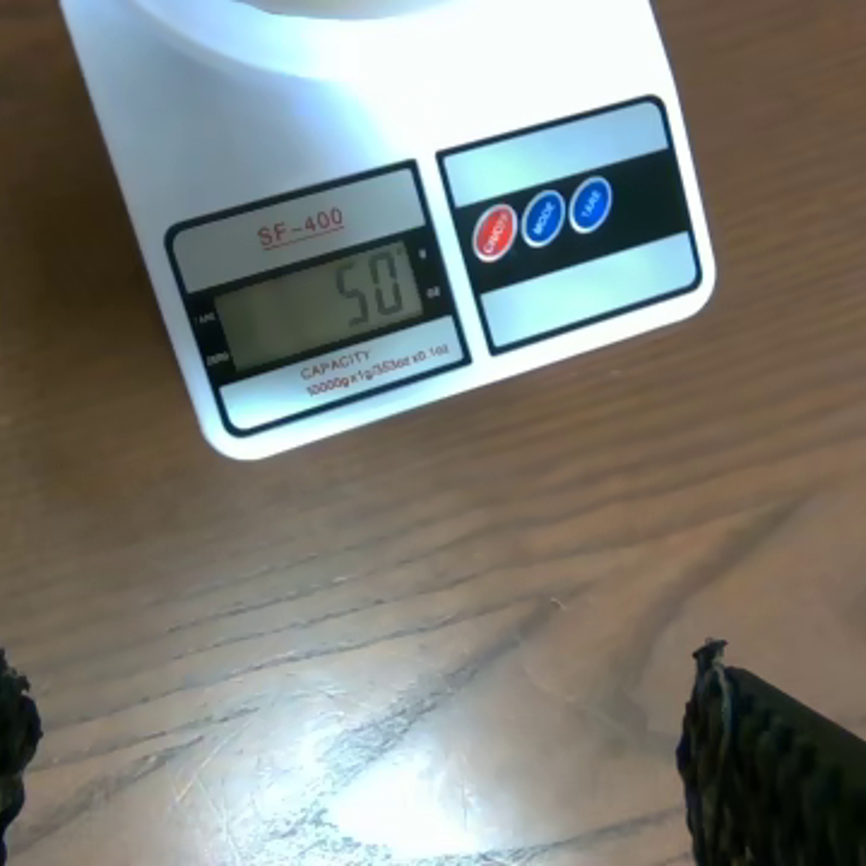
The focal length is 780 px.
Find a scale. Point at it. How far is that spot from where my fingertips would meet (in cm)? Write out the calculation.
Where the fingertips would meet: at (357, 710), depth ≈ 9.5 cm
Scale: at (410, 171), depth ≈ 20.3 cm
Ahead = object depth − fingertip depth = 20.3 − 9.5 = 10.8 cm
Right of the fingertips ≈ 1.3 cm
Down from the fingertips ≈ -10.2 cm
Straight-line distance = √(ahead² + right² + down²) = √(10.8² + 1.3² + (-10.2)²) = 14.9 cm
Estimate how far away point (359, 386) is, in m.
0.207
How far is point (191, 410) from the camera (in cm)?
21.2
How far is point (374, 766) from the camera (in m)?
0.218
